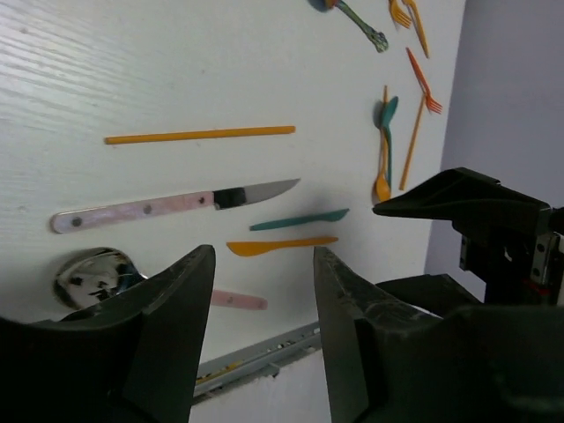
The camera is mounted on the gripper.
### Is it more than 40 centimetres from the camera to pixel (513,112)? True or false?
True.

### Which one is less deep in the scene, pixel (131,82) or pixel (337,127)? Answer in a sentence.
In the depth comparison of pixel (131,82) and pixel (337,127), the closer one is pixel (131,82).

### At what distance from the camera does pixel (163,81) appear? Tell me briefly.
The camera depth at pixel (163,81) is 24.1 centimetres.

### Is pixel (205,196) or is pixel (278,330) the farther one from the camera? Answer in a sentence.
Of the pair pixel (205,196) and pixel (278,330), the one farther out is pixel (278,330).

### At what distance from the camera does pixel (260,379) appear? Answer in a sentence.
In this image, the depth of pixel (260,379) is roughly 37.0 centimetres.

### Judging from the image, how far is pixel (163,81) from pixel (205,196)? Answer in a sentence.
The actual distance between pixel (163,81) and pixel (205,196) is close to 9.1 centimetres.

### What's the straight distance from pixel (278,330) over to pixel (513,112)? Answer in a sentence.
The direct distance between pixel (278,330) and pixel (513,112) works out to 72.2 centimetres.

